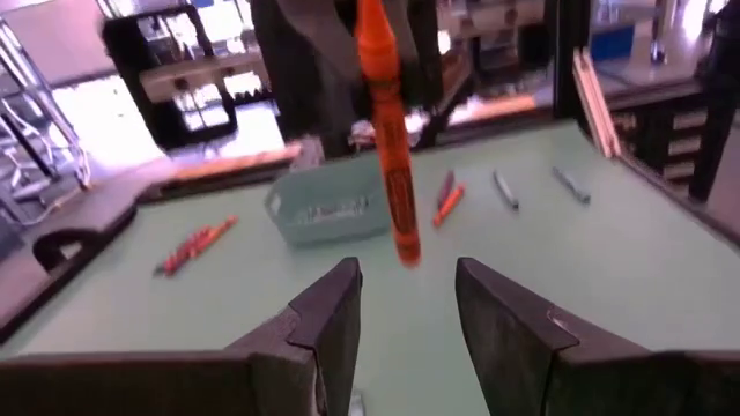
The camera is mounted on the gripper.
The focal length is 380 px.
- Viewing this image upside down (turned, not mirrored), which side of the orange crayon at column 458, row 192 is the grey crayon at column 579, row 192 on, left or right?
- Left
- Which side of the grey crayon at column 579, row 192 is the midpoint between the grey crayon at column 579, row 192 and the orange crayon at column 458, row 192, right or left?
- Left
